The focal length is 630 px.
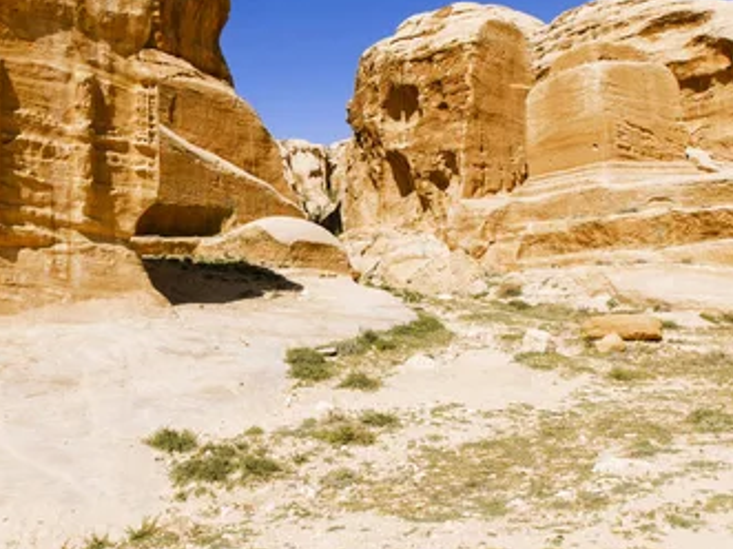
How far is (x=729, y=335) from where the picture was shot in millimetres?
12502

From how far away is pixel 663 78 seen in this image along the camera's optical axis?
22.2 m

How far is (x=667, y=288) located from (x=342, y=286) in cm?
732

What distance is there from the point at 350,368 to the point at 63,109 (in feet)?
23.1

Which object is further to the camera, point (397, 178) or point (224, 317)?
point (397, 178)

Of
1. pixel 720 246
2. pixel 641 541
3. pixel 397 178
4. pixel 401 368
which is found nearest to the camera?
pixel 641 541

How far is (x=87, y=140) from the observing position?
10736 millimetres

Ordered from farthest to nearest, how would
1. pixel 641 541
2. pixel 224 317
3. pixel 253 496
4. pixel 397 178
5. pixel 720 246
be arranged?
pixel 397 178 > pixel 720 246 > pixel 224 317 > pixel 253 496 > pixel 641 541

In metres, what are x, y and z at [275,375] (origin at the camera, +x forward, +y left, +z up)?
(8.69, 1.29, -1.37)

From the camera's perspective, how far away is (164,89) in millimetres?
19264

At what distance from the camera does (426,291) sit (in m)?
23.0

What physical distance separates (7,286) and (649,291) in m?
13.8

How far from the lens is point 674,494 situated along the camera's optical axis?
4.61 meters

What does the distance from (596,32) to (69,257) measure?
881 inches

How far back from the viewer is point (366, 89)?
29.4 m

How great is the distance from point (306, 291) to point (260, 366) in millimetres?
6226

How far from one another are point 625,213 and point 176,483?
16.5 meters

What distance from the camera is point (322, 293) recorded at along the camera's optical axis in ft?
49.7

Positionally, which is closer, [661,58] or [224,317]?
[224,317]

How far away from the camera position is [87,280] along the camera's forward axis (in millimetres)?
10618

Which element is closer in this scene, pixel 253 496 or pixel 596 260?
pixel 253 496

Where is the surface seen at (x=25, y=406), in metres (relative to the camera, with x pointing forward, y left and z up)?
(6.87, 3.97, -1.56)

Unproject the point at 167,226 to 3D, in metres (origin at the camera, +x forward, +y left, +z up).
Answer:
(17.37, 5.78, 1.36)
